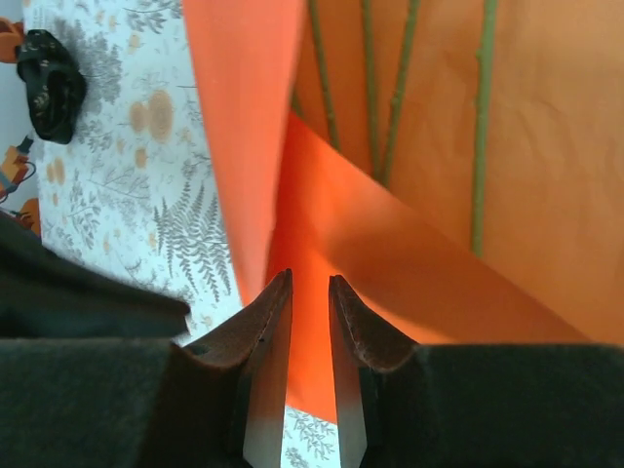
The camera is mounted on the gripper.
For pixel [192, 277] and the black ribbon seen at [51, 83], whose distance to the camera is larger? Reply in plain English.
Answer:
Between pixel [192, 277] and the black ribbon seen at [51, 83], the greater distance from the camera belongs to the black ribbon seen at [51, 83].
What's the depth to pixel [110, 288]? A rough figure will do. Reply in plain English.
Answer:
From the viewpoint of this photo, pixel [110, 288] is 209 mm away.
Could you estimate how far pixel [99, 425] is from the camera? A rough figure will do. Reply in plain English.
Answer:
Seen from the camera, pixel [99, 425] lies at a depth of 30 mm.
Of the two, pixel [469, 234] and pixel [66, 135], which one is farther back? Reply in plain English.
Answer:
When pixel [469, 234] and pixel [66, 135] are compared by camera distance, the farther is pixel [66, 135].
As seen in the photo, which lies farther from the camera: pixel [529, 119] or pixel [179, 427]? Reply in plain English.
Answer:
From the camera's viewpoint, the farther of pixel [529, 119] and pixel [179, 427] is pixel [529, 119].
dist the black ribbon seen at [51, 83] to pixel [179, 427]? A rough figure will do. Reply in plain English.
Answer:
Taking depth into account, the black ribbon seen at [51, 83] and pixel [179, 427] are 514 mm apart.
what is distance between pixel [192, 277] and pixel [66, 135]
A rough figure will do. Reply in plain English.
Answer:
distance from pixel [192, 277] to pixel [66, 135] is roughly 279 mm
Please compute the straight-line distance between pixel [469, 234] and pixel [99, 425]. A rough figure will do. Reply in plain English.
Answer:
The distance of pixel [469, 234] from pixel [99, 425] is about 177 mm.
